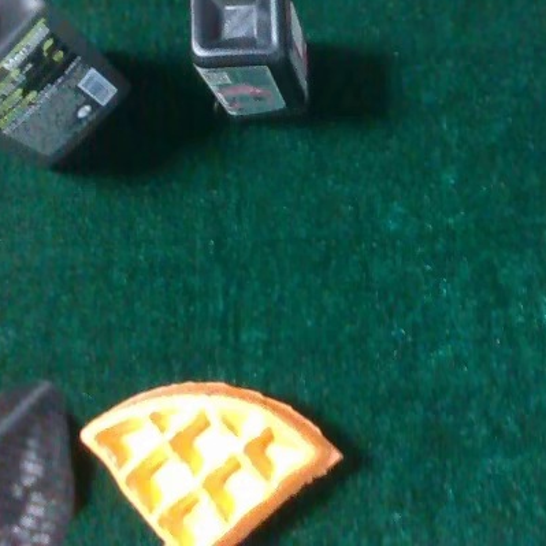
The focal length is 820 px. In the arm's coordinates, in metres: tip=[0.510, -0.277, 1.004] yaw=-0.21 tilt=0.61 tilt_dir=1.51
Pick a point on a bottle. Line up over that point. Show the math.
Bottle: at (10, 73)
Going straight down, the gripper lands at: (425, 410)
Error right in the picture ≈ -0.168 m
Error up in the picture ≈ 0.140 m
Picture right, in the arm's axes = (cos(yaw), sin(yaw)) = (cos(-0.21), sin(-0.21)) = (0.978, -0.208)
Picture up, in the arm's axes = (-sin(yaw), cos(yaw)) = (0.208, 0.978)
Move = error right × picture right + error up × picture up = -0.168 × (0.978, -0.208) + 0.140 × (0.208, 0.978) = (-0.135, 0.172) m
Target = tip + move = (0.510, -0.277) + (-0.135, 0.172) = (0.375, -0.105) m
Distance to move = √((-0.135)² + 0.172²) = 0.219 m
Lined up before moving (within 0.02 m)? 0.219 ≥ 0.02, so no
